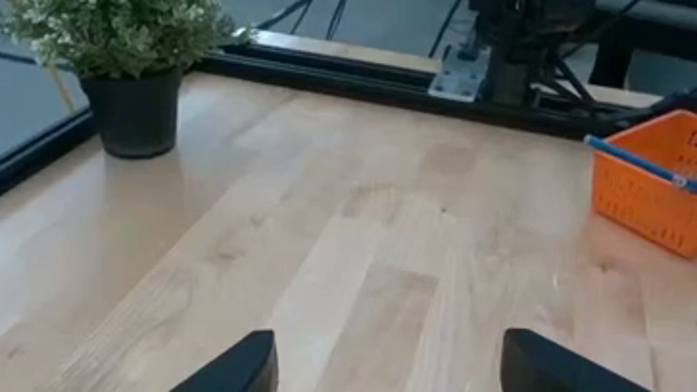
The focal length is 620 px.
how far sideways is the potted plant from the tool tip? left: 0.17 m
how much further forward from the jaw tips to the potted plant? approximately 0.37 m
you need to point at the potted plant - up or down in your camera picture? up
